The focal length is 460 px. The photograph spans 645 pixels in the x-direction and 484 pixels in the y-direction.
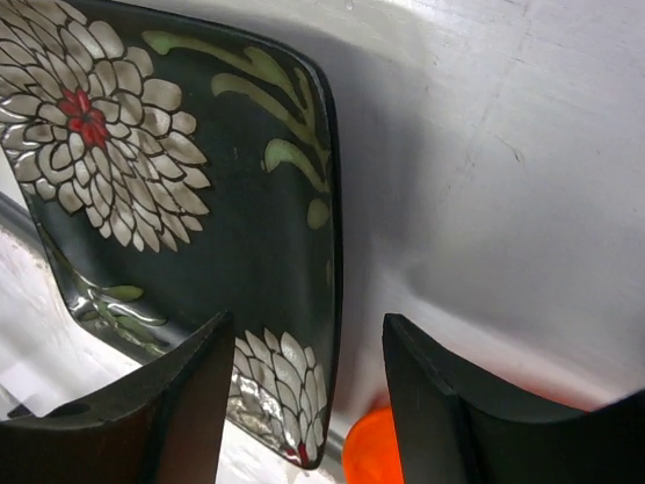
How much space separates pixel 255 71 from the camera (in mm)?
117

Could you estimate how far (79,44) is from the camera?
16.0 centimetres

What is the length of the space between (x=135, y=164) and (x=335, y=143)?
11.5cm

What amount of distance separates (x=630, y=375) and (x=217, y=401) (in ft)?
0.377

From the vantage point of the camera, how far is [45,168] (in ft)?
0.730

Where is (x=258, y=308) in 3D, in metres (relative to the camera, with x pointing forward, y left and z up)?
(0.197, 0.028, -0.029)

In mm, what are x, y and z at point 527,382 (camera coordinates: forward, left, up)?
(149, -67, -46)

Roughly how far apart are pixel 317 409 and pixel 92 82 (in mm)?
159

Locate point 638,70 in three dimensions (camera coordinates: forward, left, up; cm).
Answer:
(9.3, -6.4, 3.5)

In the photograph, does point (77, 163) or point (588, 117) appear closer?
point (588, 117)

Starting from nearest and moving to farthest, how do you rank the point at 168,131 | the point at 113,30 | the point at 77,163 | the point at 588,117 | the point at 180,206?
the point at 588,117
the point at 113,30
the point at 168,131
the point at 180,206
the point at 77,163

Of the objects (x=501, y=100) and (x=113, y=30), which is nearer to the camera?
(x=501, y=100)

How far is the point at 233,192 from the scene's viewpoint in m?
0.166

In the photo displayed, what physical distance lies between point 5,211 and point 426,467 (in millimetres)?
363

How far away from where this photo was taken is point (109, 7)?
134 millimetres

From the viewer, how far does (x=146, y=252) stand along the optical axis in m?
0.227

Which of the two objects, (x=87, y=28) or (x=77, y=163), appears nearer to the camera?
(x=87, y=28)

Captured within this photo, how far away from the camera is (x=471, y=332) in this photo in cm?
15.1

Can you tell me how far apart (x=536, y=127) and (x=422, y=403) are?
0.226 feet

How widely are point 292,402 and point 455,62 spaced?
15.8 centimetres

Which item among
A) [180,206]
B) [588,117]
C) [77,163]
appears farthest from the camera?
[77,163]

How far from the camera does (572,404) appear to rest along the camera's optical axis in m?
0.144

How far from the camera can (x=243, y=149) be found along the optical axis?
14.9cm
